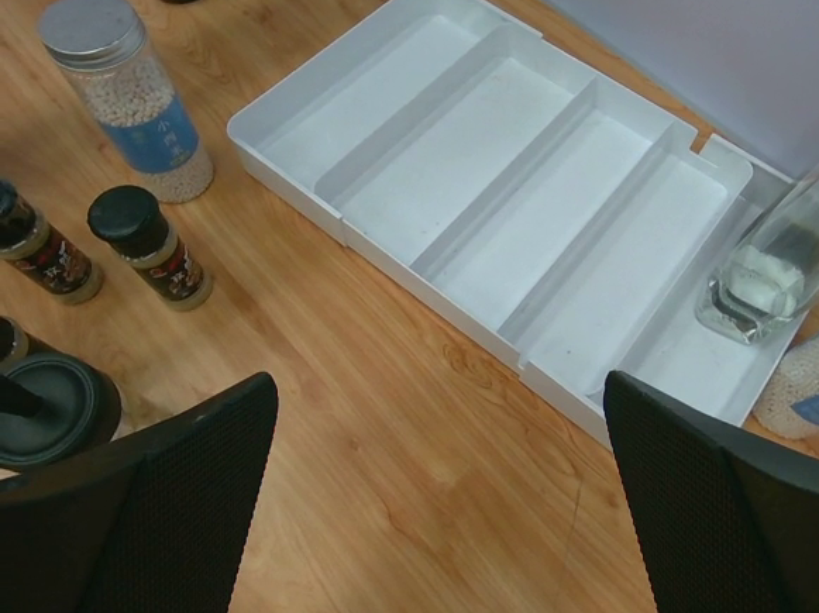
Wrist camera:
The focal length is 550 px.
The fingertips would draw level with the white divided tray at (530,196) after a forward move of three hundred one millimetres.
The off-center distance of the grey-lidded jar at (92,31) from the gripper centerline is two hundred fourteen millimetres to the left.
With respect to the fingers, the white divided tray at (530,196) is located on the right.
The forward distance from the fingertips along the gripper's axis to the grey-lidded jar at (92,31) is two hundred sixty-three millimetres.
